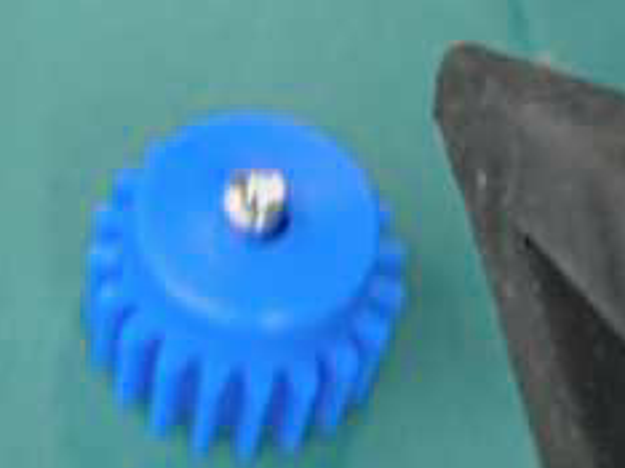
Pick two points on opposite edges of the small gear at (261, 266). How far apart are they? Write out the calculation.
Real size ≈ 6.7 cm
Edges: (127, 401), (359, 169)
Apparent size = √((359 - 127)² + (401 - 169)²) = 328 px
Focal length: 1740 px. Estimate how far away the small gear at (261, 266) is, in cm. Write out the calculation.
Distance from the camera = focal length · real size / apparent size = 1740 · 6.7 / 328 = 35.5 cm
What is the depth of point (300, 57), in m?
0.418
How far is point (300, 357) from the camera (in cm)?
33.6
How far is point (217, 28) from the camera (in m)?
0.421
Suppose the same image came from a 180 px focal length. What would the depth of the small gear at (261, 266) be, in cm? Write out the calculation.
Distance from the camera = focal length · real size / apparent size = 180 · 6.7 / 328 = 3.7 cm
